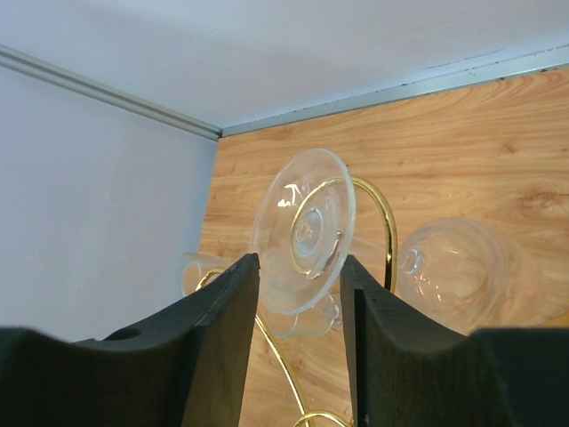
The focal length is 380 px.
Range to the surface at (x=335, y=267)?
a. 13.7cm
b. 29.5cm
a. 13.7cm
The surface at (x=243, y=252) is how far from the camera?
a. 246.4cm
b. 140.6cm
c. 80.2cm
c. 80.2cm
What depth would a depth sensor at the camera report for the surface at (x=560, y=20)?
a. 7.2cm
b. 21.5cm
c. 12.4cm
d. 37.1cm
d. 37.1cm
Depth of the surface at (x=135, y=185) from the viewer?
a. 90.9cm
b. 41.4cm
c. 439.3cm
d. 199.9cm
a. 90.9cm
The surface at (x=265, y=89) — depth?
a. 69.2cm
b. 25.9cm
c. 42.4cm
a. 69.2cm
What's the camera depth reading for the surface at (x=35, y=29)?
a. 39.9cm
b. 63.5cm
b. 63.5cm
